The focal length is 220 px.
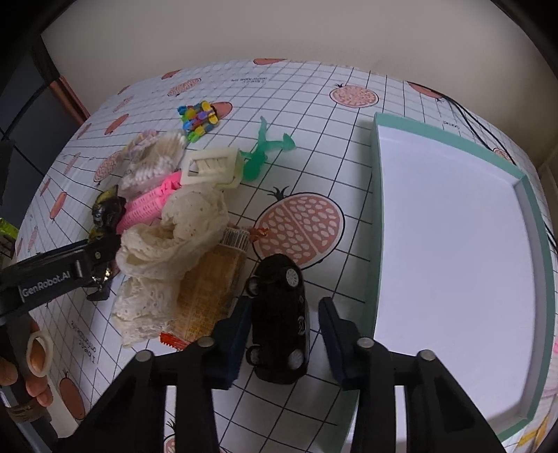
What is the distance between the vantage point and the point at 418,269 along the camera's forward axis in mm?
134

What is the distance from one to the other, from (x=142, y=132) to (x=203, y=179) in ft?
0.75

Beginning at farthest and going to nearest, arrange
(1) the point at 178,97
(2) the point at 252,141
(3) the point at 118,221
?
(1) the point at 178,97
(2) the point at 252,141
(3) the point at 118,221

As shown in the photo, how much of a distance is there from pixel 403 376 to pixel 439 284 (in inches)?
3.93

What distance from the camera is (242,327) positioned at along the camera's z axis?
91 mm

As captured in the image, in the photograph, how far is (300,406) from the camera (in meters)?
0.11

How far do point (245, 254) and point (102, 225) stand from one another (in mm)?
129

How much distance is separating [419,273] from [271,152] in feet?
0.55

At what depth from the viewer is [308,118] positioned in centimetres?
21.1

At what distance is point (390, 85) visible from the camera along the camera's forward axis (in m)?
0.23

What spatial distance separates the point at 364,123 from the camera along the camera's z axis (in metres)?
0.20

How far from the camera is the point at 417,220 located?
148 mm

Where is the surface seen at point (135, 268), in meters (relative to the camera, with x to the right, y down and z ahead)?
(-0.080, 0.013, 0.096)

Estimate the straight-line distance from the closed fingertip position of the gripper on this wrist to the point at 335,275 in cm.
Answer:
4.1

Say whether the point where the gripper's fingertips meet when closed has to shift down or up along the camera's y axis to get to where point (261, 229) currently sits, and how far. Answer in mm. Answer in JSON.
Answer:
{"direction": "up", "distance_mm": 48}

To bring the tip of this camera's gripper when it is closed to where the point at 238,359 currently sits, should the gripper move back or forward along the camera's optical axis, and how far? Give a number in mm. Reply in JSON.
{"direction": "back", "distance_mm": 52}

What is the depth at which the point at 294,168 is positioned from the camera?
0.18 m

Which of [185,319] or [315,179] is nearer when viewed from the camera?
[185,319]

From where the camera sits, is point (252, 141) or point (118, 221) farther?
point (252, 141)

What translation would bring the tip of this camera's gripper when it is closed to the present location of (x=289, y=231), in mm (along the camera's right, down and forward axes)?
(4, -47, 31)

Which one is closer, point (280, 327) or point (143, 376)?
point (143, 376)

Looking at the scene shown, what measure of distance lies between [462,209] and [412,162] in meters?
0.07

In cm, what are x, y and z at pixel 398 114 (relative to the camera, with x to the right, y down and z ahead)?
(14.6, -16.5, 20.4)

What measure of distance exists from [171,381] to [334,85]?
1.158 ft

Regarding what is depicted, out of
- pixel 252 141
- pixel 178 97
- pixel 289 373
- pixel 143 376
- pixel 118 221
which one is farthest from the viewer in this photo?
pixel 178 97

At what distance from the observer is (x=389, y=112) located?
206 mm

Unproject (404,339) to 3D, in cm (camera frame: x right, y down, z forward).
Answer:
(8.2, 6.4, 11.8)
